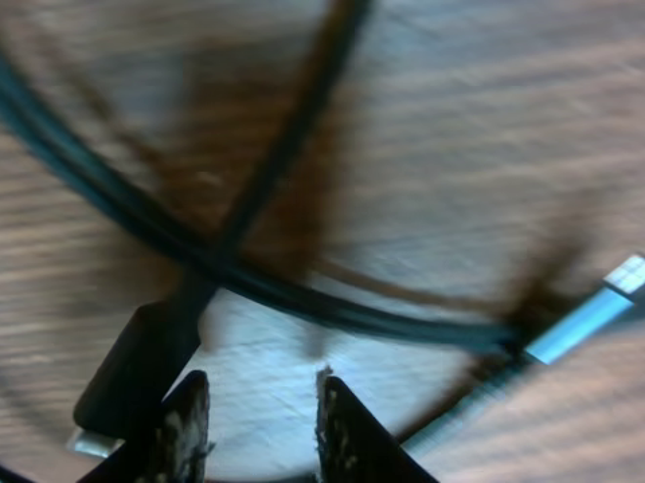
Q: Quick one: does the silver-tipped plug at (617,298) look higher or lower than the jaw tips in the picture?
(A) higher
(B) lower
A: (A)
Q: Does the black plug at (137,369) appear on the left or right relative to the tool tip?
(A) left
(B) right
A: (A)
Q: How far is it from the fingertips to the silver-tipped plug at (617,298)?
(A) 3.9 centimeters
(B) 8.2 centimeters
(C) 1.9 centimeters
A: (B)
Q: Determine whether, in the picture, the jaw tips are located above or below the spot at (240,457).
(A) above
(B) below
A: (A)
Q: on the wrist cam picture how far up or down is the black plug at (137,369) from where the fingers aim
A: Up 1.0 centimeters.
